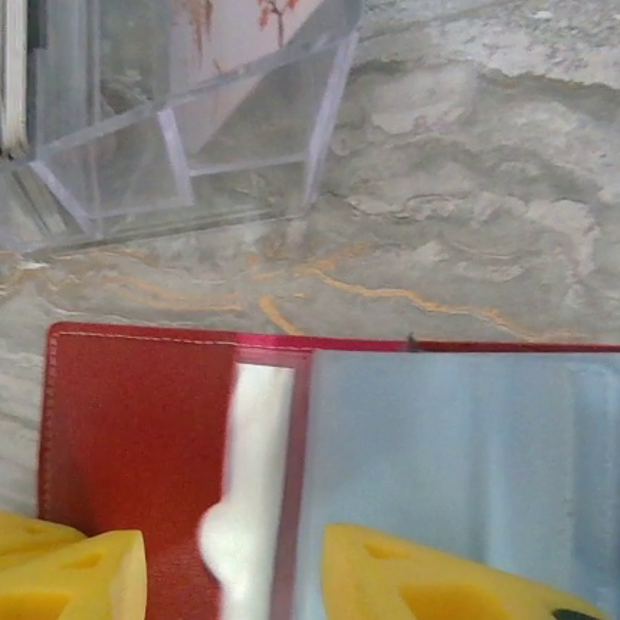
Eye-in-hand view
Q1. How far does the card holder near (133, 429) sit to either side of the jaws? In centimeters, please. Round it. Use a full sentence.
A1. Lining my fingers up with the card holder near (133, 429) takes a sideways move of 3 cm to the left.

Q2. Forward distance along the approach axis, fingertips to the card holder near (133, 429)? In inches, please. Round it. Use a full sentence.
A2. The approach depth from the fingertips to the card holder near (133, 429) is about 2 in.

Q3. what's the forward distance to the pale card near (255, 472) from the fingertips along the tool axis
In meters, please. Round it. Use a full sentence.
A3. The pale card near (255, 472) lies ahead of the gripper tips, along the gripper axis, by 0.04 m.

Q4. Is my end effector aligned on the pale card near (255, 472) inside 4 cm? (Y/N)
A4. Y

